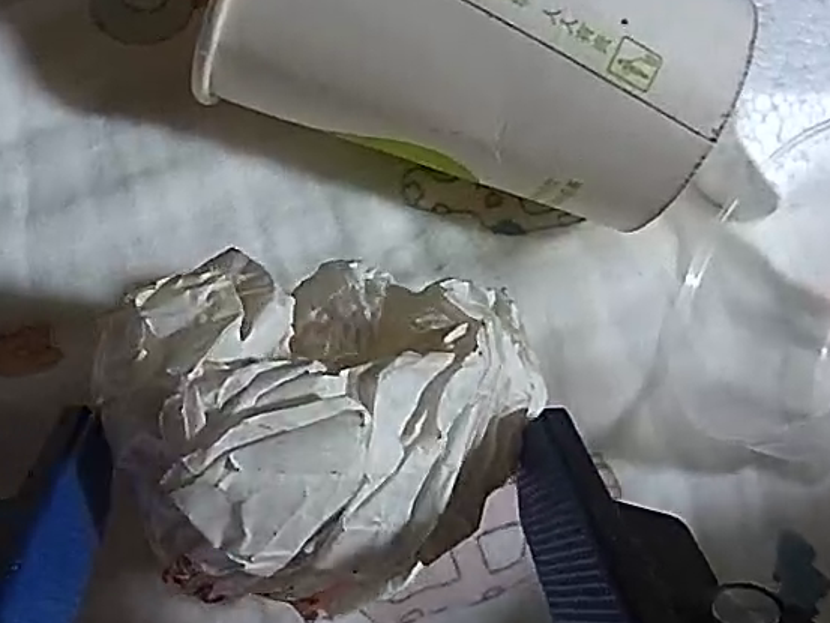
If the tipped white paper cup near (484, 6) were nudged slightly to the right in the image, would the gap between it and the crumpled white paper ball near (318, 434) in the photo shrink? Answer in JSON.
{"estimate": "no"}

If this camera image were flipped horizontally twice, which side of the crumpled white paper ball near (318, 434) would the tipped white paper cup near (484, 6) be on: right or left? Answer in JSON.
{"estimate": "right"}

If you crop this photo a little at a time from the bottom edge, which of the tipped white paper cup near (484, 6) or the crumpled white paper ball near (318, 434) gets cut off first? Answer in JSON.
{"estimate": "the crumpled white paper ball"}

